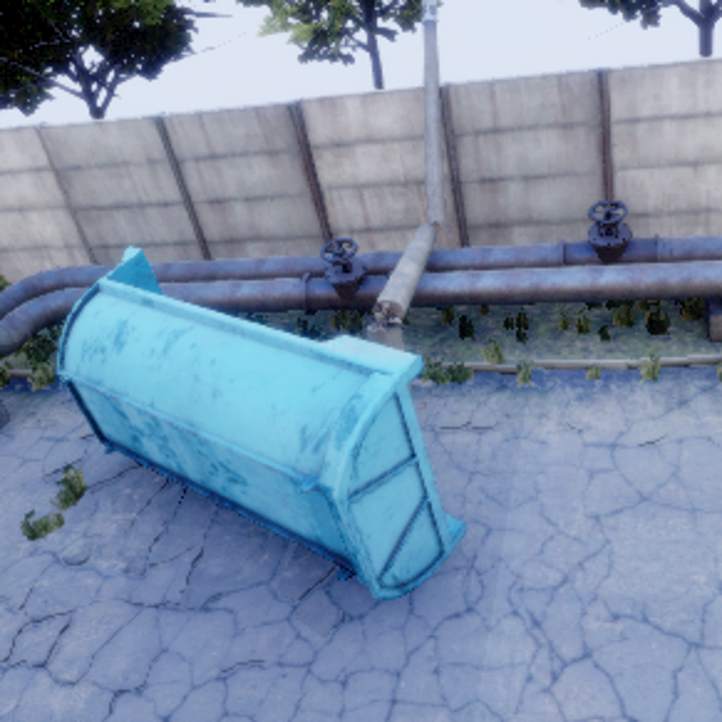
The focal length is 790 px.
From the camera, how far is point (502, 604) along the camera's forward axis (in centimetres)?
908

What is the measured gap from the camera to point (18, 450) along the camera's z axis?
13.9 m

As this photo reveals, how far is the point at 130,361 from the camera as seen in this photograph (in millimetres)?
10662

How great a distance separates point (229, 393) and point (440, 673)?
3.87 metres

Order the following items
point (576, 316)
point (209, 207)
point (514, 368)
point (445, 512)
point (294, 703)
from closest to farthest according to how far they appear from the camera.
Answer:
1. point (294, 703)
2. point (445, 512)
3. point (514, 368)
4. point (576, 316)
5. point (209, 207)

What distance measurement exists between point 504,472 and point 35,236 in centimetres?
1312

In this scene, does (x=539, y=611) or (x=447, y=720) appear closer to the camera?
(x=447, y=720)

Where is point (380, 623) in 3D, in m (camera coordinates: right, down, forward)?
(0.28, 2.98, 9.25)

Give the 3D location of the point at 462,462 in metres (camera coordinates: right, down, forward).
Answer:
(1.49, 1.42, 11.22)

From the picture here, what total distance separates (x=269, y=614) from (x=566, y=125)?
973 cm

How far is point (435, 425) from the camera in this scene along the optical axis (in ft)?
39.2

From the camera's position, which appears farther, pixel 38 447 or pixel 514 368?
pixel 38 447

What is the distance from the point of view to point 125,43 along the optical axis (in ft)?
63.2

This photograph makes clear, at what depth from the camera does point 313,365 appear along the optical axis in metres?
9.04

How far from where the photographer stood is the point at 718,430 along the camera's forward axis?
1062 cm

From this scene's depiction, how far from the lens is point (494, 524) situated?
10112 millimetres

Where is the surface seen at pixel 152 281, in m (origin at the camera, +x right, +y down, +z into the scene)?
(-3.17, -1.27, 12.73)

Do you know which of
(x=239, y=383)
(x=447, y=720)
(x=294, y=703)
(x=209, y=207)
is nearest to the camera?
(x=447, y=720)

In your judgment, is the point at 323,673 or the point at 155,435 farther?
the point at 155,435

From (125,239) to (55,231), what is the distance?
1.74 m

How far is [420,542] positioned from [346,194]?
28.6ft

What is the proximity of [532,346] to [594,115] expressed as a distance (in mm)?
4384

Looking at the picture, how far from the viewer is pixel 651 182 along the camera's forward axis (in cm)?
1411
